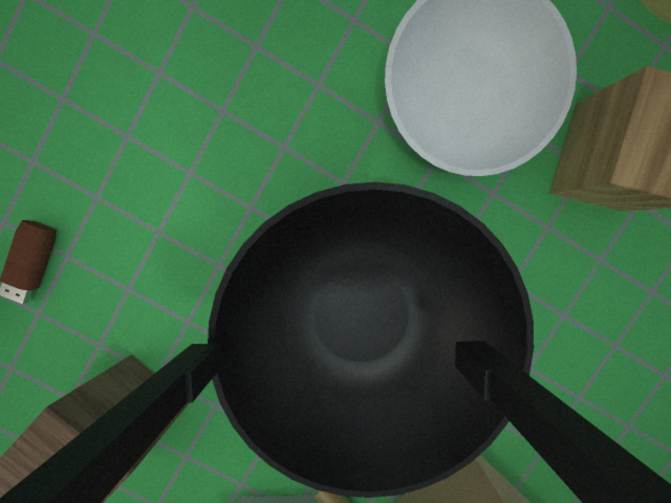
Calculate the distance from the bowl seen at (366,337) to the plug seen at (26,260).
About 7.7 in, straight-line.

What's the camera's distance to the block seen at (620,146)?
4.4 in.

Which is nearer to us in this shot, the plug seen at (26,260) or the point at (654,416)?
It looks like the plug seen at (26,260) is nearer.

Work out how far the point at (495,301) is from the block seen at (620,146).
Approximately 3.6 in.

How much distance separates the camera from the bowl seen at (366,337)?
I'd estimate 5.8 in.

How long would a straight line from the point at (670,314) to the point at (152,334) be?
Straight line: 12.6 in.

